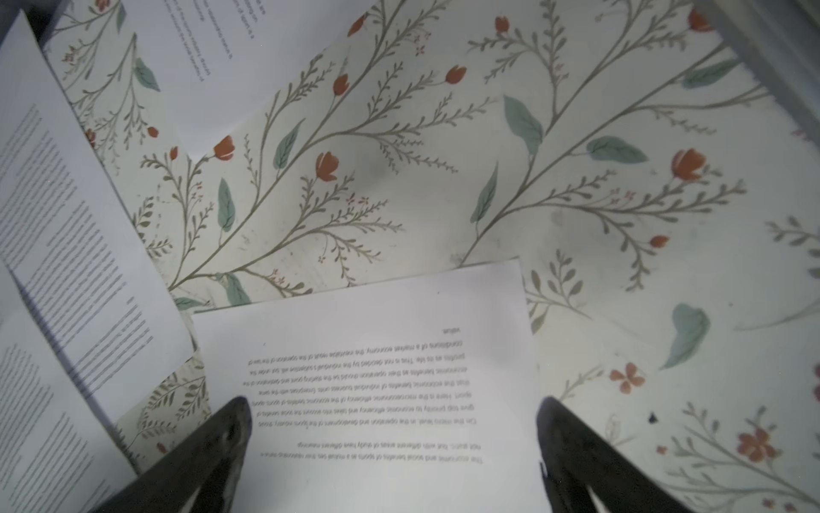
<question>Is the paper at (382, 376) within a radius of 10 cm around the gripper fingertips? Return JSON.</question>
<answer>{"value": true}</answer>
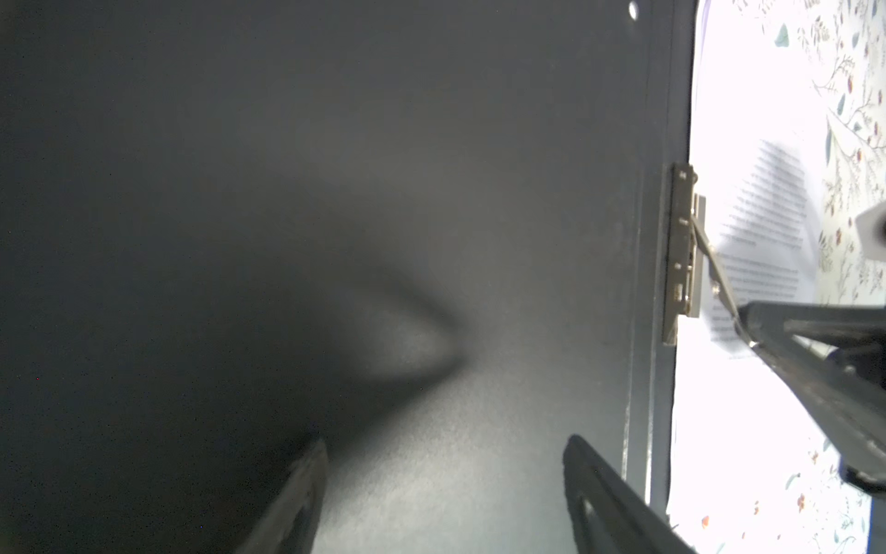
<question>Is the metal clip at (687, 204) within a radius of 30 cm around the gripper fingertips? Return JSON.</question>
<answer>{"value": true}</answer>
